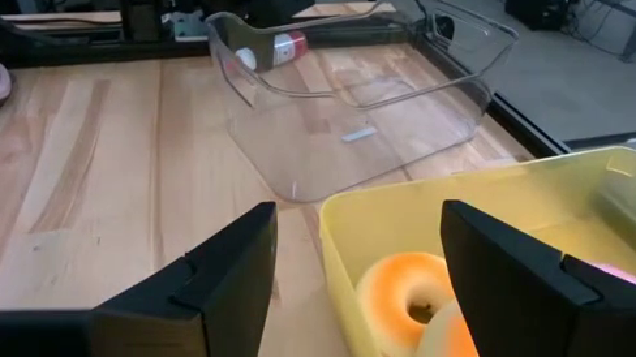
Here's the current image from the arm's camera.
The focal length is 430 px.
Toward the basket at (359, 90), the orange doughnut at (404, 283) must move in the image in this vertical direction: up.
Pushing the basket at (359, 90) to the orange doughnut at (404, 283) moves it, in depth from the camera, closer
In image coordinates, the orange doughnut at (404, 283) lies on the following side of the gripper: right.
